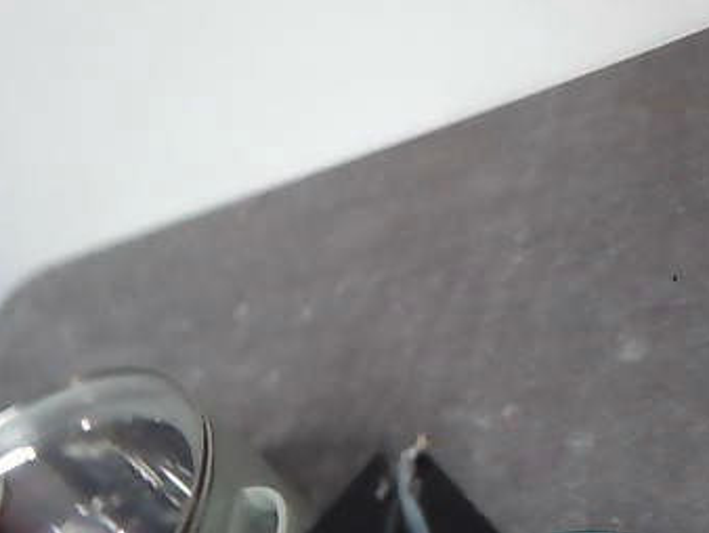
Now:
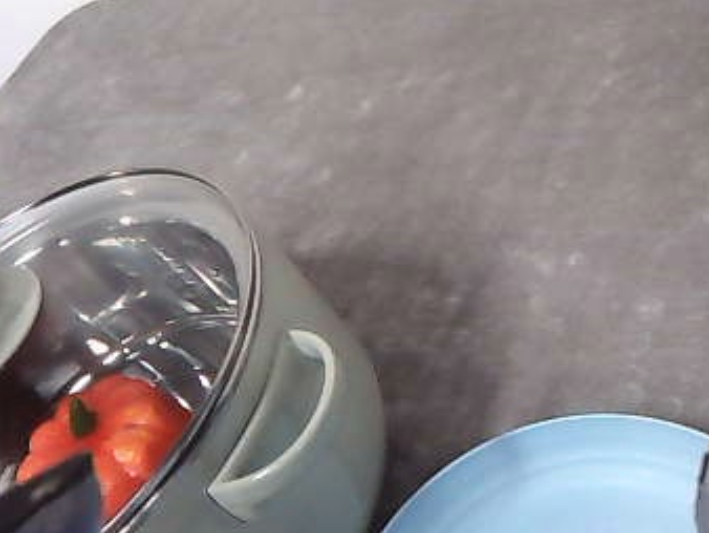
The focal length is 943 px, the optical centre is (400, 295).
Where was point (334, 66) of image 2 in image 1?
[275, 283]
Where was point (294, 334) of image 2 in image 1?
[248, 491]
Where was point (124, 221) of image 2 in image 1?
[86, 424]
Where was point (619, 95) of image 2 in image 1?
[530, 268]
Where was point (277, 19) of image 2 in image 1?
[221, 253]
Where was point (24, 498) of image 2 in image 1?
on the gripper
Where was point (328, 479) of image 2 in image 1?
out of view
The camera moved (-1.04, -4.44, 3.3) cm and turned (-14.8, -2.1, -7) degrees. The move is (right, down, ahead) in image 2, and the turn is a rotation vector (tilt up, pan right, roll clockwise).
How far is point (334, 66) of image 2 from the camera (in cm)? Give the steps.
Same point in image 1: (275, 283)
Lens distortion: small
Corrected for the turn = (275, 283) rotated by (14.8, 2.1, 7) degrees = (324, 20)
Shift in y = 20 - 66 = -46 px
Pixels from centre = 20 - 295 = -275 px
Depth = (focal length × move down - pixels from centre × move ahead) / shift = (943 × (-4.44) - (-275) × 3.3) / (-46) = (-4186.92 - (-907.5)) / (-46) = -3279.42 / (-46) = 71.3 cm
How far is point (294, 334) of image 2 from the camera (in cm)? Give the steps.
Same point in image 1: (248, 491)
Lens distortion: small
Corrected for the turn = (248, 491) rotated by (14.8, 2.1, 7) degrees = (278, 227)
Shift in y = 227 - 334 = -107 px
Pixels from centre = 227 - 295 = -68 px
Depth = (focal length × move down - pixels from centre × move ahead) / shift = (943 × (-4.44) - (-68) × 3.3) / (-107) = (-4186.92 - (-224.4)) / (-107) = -3962.52 / (-107) = 37.0 cm
